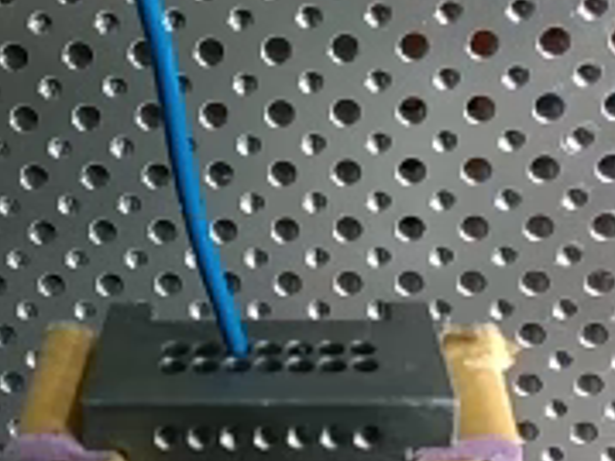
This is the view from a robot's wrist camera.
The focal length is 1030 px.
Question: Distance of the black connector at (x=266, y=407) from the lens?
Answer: roughly 11.4 centimetres

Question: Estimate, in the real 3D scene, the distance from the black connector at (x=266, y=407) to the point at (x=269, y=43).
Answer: roughly 20.8 centimetres

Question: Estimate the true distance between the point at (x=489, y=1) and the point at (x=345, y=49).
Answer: roughly 4.4 centimetres

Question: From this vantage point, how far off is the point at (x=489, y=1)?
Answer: roughly 29.6 centimetres

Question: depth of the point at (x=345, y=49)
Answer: roughly 30.8 centimetres

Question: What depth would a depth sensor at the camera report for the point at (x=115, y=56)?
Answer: roughly 30.7 centimetres

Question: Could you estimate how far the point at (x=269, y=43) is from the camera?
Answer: roughly 30.7 centimetres

